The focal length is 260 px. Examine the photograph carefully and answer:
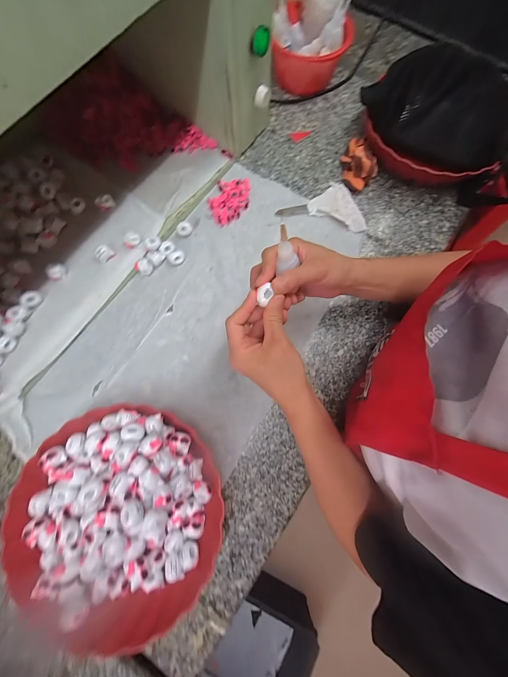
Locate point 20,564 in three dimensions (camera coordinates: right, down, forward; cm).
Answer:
(-25.8, 25.0, 28.5)

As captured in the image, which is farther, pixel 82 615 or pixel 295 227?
pixel 295 227

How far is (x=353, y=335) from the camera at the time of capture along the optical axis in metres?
0.396

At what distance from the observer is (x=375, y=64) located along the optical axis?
0.533m

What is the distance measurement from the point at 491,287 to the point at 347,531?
10.68 inches

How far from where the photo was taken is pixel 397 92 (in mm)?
411

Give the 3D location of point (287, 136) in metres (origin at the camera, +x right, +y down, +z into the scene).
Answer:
(0.063, -0.382, 0.486)

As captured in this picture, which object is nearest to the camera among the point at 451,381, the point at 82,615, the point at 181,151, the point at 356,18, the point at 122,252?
the point at 451,381

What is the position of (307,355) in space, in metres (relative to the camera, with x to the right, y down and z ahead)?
(0.080, 0.026, 0.389)

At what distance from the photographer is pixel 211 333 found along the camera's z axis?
0.394m

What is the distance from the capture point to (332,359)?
1.271 feet

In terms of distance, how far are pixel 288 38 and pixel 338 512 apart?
0.751 m

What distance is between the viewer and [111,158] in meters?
0.436

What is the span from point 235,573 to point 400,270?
43.1 centimetres

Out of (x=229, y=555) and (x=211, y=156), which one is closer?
(x=229, y=555)

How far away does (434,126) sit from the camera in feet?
1.421

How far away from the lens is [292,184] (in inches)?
18.21

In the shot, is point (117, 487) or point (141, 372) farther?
point (141, 372)

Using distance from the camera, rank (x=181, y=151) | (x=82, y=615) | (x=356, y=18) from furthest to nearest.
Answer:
(x=356, y=18)
(x=181, y=151)
(x=82, y=615)

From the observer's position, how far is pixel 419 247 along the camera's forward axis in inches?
17.08

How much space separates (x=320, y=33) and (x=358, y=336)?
1.791 feet

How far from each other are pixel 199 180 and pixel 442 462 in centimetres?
49.7

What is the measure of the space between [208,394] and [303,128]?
52.0 cm
